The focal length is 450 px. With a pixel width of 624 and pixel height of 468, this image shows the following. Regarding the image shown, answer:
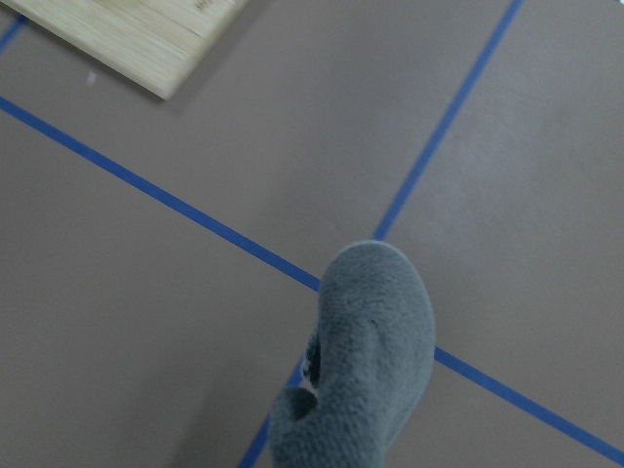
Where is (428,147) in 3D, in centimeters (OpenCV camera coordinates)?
(10.3, -7.6, 40.2)

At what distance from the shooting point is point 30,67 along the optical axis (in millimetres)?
411

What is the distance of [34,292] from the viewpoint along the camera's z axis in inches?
14.41

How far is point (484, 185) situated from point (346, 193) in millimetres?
121

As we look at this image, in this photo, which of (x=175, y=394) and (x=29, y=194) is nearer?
(x=175, y=394)

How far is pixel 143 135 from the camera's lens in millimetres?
399

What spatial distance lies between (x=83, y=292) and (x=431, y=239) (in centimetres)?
29.1

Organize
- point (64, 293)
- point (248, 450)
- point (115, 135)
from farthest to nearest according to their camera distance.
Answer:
point (115, 135) > point (64, 293) > point (248, 450)

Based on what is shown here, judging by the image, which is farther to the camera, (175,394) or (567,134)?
(567,134)

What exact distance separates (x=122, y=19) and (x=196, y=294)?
262 millimetres

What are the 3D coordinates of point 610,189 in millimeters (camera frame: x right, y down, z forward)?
(263, -38, 398)

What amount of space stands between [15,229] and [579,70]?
52.5cm

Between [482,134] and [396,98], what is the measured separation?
8.3 centimetres

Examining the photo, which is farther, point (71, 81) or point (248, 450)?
point (71, 81)

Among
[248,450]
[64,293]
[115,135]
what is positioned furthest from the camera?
[115,135]

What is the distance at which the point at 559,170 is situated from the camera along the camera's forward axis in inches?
15.76

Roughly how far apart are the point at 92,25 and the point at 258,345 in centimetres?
32.3

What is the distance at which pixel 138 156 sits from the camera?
0.39m

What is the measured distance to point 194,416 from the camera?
0.35m

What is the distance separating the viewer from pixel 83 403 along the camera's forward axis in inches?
13.72

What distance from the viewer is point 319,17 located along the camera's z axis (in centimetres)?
43.0

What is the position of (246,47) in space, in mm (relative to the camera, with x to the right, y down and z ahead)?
(-62, -173, 420)

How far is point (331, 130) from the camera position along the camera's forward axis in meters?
0.40
